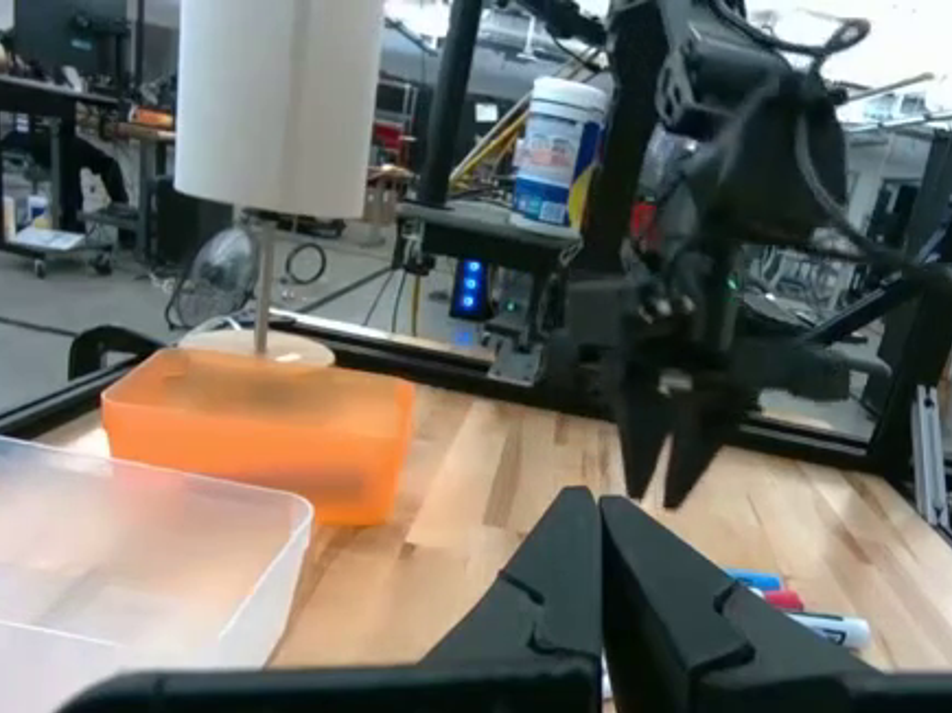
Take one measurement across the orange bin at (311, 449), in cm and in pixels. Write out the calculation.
Physical size ~ 17.5 cm
Edges: (103, 414), (404, 456)
Apparent size = sqrt((404 - 103)**2 + (456 - 414)**2) = 304 px
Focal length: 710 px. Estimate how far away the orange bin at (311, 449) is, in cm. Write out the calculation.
Depth = focal length * physical size / apparent size = 710 * 17.5 / 304 = 40.9 cm
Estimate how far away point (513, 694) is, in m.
0.036
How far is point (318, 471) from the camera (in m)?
0.433
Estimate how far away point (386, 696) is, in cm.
3.6
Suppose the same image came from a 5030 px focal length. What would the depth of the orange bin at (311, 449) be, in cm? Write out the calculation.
Depth = focal length * physical size / apparent size = 5030 * 17.5 / 304 = 289.6 cm
